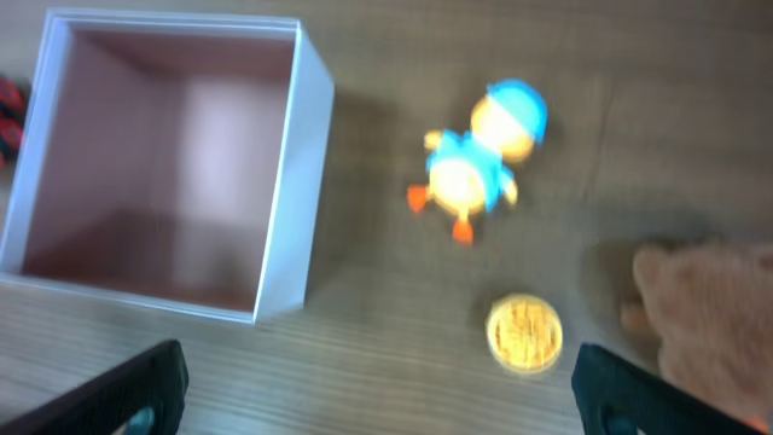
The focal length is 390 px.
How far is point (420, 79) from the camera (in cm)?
33.3
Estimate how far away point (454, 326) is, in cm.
30.9
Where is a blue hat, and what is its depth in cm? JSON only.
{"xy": [511, 92], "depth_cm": 27.7}
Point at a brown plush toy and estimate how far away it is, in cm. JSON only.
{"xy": [704, 283], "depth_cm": 22.5}
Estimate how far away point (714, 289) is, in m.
0.221
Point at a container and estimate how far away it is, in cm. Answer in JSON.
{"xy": [162, 209], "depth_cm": 34.9}
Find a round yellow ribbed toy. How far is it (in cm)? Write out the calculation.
Position in the image: (524, 332)
Edges: (524, 295), (524, 373)
Size in pixels = 373 - 295 = 78 px
True size ≈ 5.6 cm
Depth = focal length · true size / size in pixels = 390 · 5.6 / 78 = 28.0 cm
